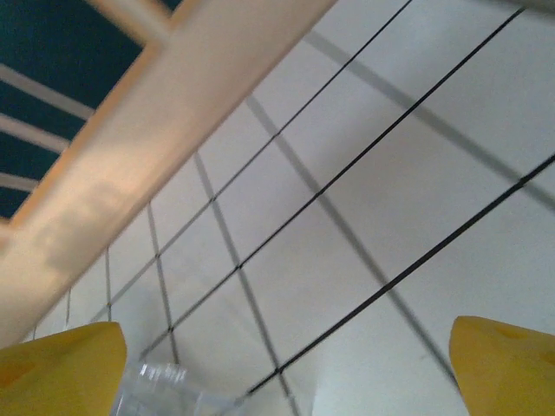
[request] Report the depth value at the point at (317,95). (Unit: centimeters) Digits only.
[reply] 34.2
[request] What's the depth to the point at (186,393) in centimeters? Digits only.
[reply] 29.2
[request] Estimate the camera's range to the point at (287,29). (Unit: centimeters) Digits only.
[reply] 41.6
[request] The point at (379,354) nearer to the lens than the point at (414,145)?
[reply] yes
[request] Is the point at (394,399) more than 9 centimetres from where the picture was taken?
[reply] yes
